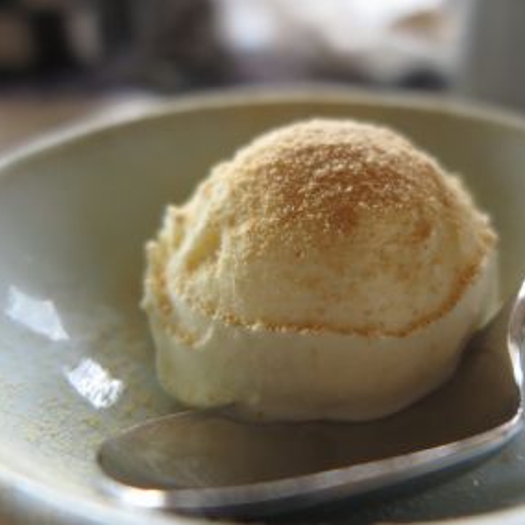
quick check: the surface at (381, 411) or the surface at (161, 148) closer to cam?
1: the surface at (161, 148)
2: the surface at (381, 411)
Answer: 2
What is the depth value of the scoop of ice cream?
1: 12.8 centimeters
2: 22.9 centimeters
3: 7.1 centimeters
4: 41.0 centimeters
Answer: 1
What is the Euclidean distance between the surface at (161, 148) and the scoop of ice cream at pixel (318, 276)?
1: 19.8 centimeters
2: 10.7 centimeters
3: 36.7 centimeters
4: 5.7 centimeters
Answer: 4
